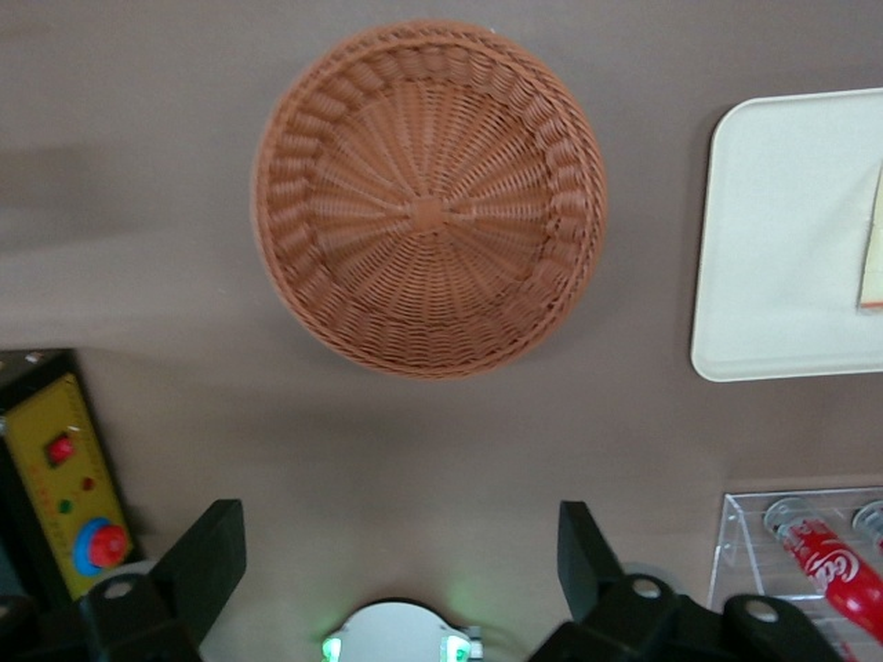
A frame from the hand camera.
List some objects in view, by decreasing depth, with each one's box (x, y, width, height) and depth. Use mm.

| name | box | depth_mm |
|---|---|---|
| clear plastic bin | [708, 487, 175, 175] | 634 |
| yellow black control box | [0, 350, 139, 257] | 523 |
| red soda bottle | [764, 498, 119, 146] | 497 |
| brown wicker basket | [254, 21, 352, 357] | 481 |
| white tray | [693, 88, 190, 293] | 476 |

